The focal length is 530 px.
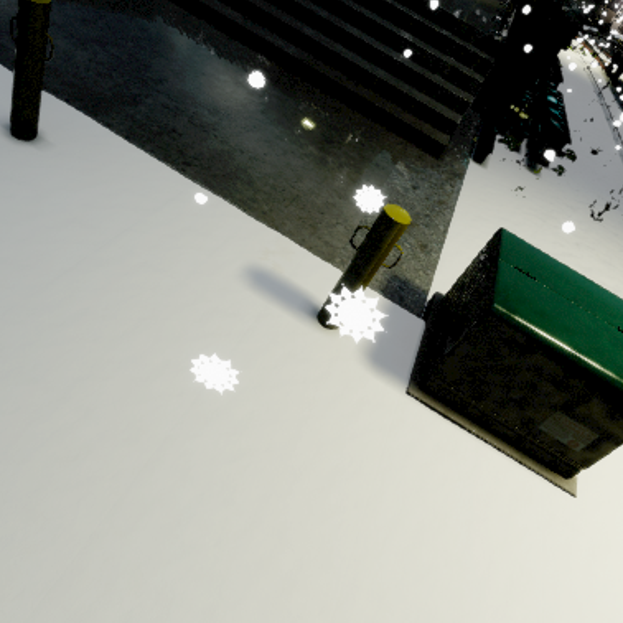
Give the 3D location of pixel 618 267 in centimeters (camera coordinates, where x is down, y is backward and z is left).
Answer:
(-72, -832, -485)

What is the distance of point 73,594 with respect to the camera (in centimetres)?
246

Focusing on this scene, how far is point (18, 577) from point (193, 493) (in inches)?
34.2

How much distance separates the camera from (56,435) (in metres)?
2.87

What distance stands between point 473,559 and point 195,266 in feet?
9.24

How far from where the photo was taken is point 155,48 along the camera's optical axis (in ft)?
22.0

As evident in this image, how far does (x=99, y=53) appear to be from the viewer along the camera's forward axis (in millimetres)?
6011

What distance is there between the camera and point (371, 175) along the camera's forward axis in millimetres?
6749

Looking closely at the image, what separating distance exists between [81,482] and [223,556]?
82 cm

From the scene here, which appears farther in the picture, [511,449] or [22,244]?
[511,449]

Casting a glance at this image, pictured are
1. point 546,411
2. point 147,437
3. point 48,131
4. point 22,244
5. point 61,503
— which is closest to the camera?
point 61,503

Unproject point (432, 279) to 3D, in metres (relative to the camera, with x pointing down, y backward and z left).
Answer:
(-0.37, -5.68, -1.30)

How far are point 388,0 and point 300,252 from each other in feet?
21.7

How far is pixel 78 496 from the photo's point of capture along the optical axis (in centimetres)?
271

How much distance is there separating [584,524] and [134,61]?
6604mm

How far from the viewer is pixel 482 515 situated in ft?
12.1

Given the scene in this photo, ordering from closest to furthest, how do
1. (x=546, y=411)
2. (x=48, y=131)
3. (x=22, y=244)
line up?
(x=22, y=244)
(x=546, y=411)
(x=48, y=131)

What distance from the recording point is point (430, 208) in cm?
684

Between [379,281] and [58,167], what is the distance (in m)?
3.06

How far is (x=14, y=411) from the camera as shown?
2.85 m

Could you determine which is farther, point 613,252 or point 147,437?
point 613,252

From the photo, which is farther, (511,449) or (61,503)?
(511,449)

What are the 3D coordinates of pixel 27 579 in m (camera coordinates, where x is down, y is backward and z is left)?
(1.16, -2.41, 1.25)
